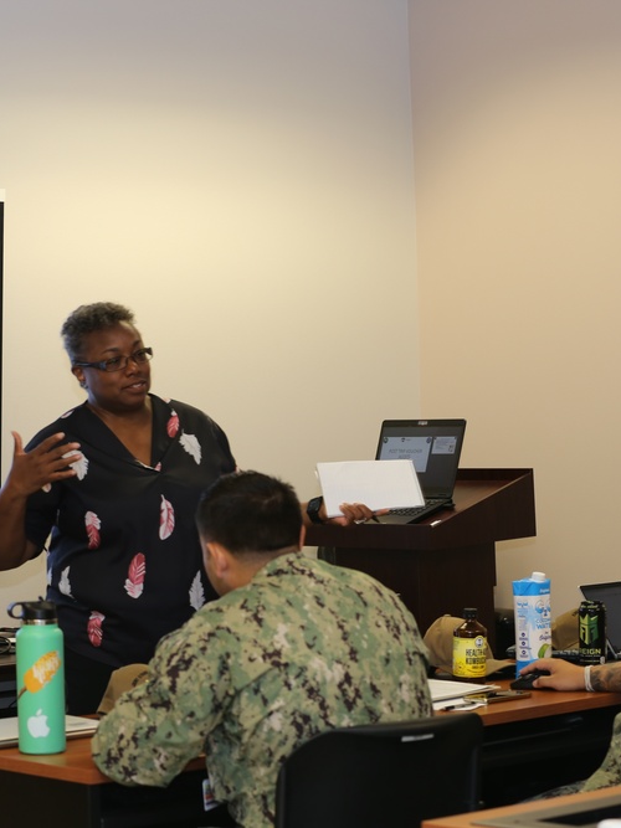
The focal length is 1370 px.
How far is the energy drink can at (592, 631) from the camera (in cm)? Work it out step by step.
Edge pixels: (588, 600), (589, 662)
Actual size: about 15.5 cm
Apparent size = sqrt((589 - 588)^2 + (662 - 600)^2) = 62 px
Distance from the camera = focal length * actual size / apparent size = 1370 * 15.5 / 62 = 342.5 cm
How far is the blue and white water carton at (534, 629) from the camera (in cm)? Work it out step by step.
Edge pixels: (532, 573), (535, 661)
Actual size: about 21.0 cm
Apparent size = sqrt((535 - 532)^2 + (661 - 573)^2) = 88 px
Distance from the camera = focal length * actual size / apparent size = 1370 * 21.0 / 88 = 326.9 cm
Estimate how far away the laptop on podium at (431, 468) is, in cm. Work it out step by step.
Edge pixels: (416, 419), (416, 522)
Actual size: about 30.5 cm
Apparent size = 522 - 419 = 103 px
Distance from the camera = focal length * actual size / apparent size = 1370 * 30.5 / 103 = 405.7 cm
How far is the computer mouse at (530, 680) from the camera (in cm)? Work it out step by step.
Edge pixels: (510, 686), (550, 674)
Actual size: about 9.5 cm
Apparent size = sqrt((550 - 510)^2 + (686 - 674)^2) = 42 px
Distance from the camera = focal length * actual size / apparent size = 1370 * 9.5 / 42 = 309.9 cm
